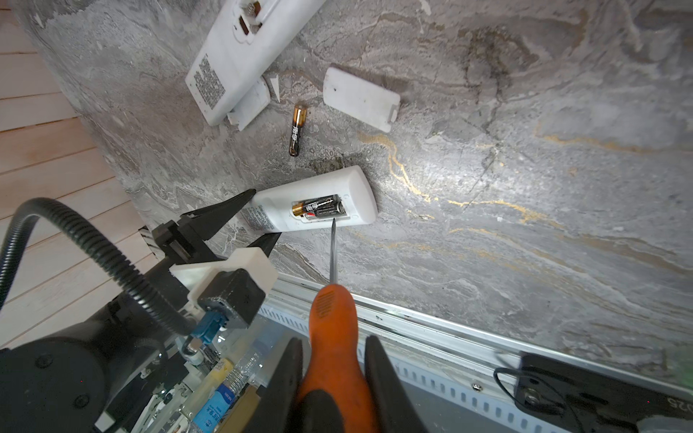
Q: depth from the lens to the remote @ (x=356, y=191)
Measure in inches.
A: 7.7 in
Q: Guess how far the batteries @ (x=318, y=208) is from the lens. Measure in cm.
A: 21.7 cm
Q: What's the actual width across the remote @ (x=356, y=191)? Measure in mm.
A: 47 mm
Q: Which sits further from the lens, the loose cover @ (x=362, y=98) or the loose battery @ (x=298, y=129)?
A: The loose battery
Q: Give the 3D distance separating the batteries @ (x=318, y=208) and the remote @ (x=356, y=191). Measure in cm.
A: 4.0 cm
